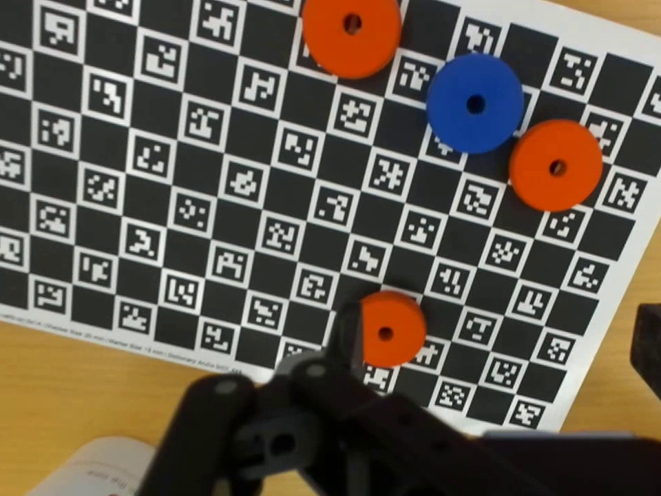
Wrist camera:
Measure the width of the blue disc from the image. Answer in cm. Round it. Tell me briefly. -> Just about 4 centimetres.
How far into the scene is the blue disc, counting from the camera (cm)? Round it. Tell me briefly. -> Maybe 19 centimetres.
